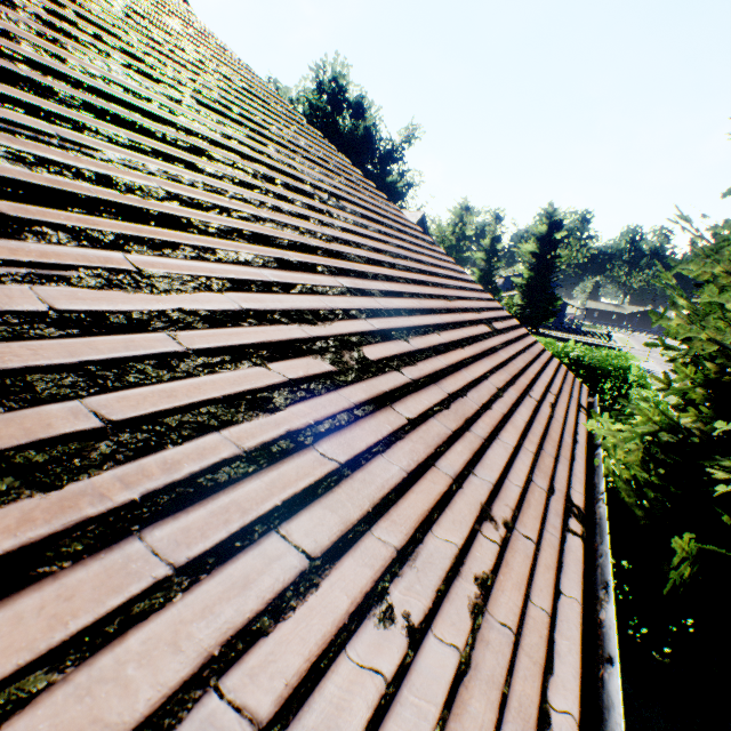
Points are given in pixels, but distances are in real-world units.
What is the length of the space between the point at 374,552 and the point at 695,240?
5.34 m

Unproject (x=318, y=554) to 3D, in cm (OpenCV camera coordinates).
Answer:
(-15, 60, 115)

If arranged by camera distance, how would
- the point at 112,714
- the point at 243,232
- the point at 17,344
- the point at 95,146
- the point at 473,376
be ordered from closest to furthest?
the point at 112,714
the point at 17,344
the point at 95,146
the point at 243,232
the point at 473,376

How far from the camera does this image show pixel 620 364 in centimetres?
1844

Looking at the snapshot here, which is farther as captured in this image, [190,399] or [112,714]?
[190,399]

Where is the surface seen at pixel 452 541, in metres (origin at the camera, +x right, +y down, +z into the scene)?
(0.39, 0.79, 1.63)

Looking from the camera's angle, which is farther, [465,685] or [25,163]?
[25,163]

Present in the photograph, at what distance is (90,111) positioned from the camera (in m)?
1.79

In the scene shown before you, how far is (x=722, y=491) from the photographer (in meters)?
4.07

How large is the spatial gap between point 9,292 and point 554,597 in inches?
102

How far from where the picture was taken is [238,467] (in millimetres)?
1152

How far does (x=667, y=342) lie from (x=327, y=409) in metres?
100

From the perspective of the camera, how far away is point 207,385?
4.15ft

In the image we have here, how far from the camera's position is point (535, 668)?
149 cm

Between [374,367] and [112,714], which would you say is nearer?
[112,714]

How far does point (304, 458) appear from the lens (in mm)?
1354

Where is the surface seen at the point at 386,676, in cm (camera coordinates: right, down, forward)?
(6, 91, 106)

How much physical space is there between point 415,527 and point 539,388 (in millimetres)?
3639

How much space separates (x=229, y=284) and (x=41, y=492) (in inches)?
43.2

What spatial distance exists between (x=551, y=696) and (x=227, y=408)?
170 centimetres

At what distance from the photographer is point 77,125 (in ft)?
5.41

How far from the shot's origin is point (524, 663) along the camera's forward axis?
1475 millimetres

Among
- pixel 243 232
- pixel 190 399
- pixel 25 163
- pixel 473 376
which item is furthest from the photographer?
pixel 473 376
